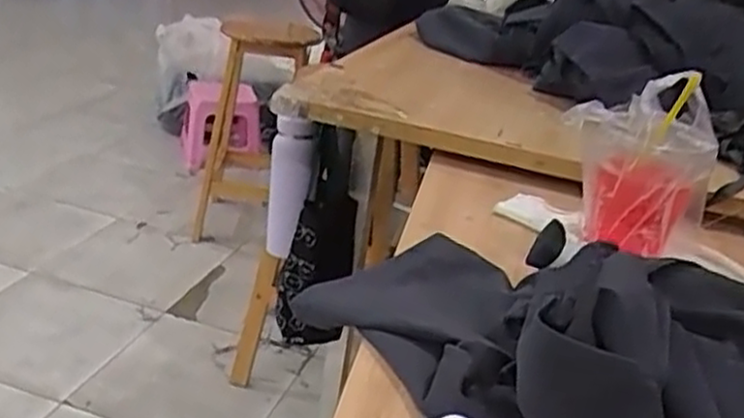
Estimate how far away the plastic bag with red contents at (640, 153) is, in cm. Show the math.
Edge pixels: (653, 79), (651, 255)
Real size: about 18.5 cm
Size in pixels = sqrt((653 - 651)^2 + (255 - 79)^2) = 176 px
Focal length: about 770 px
Depth = focal length * real size / size in pixels = 770 * 18.5 / 176 = 80.9 cm
